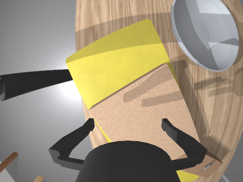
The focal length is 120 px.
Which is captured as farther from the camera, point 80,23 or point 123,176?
point 80,23

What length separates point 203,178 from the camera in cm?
30.0

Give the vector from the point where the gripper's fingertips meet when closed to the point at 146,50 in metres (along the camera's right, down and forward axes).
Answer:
(0.040, -0.132, 0.056)

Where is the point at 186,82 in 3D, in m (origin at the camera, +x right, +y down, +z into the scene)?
(0.146, -0.020, 0.231)

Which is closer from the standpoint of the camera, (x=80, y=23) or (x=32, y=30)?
(x=80, y=23)

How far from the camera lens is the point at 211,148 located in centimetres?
26.6

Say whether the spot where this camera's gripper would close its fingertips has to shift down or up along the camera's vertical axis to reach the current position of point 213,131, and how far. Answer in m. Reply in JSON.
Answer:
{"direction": "down", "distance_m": 0.076}

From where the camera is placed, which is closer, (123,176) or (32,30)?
(123,176)

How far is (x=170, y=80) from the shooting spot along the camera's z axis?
7.94 inches

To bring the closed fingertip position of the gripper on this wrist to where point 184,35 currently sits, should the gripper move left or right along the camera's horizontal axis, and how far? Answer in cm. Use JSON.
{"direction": "right", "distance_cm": 12.6}

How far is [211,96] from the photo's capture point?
0.23m

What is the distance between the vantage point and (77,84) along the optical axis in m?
0.24

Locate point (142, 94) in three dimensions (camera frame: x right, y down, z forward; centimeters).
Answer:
(3.9, 0.7, 21.0)

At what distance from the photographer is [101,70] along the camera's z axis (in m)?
0.24

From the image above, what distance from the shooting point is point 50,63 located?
3.643 feet

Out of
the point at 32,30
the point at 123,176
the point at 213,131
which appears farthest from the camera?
the point at 32,30

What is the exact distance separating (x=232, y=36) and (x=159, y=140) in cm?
30.8

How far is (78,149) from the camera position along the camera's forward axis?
1307 millimetres

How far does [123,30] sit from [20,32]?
5.959 ft

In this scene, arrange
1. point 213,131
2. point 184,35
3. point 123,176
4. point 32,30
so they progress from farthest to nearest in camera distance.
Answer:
point 32,30 → point 213,131 → point 184,35 → point 123,176

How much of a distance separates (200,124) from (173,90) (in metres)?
0.15

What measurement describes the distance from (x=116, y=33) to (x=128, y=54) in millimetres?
53

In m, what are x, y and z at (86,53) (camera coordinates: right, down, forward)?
(-0.075, -0.079, 0.230)

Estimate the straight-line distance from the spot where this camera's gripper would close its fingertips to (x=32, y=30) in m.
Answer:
1.68

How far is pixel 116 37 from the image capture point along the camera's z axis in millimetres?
221

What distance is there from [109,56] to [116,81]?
0.06 meters

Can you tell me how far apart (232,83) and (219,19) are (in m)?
0.19
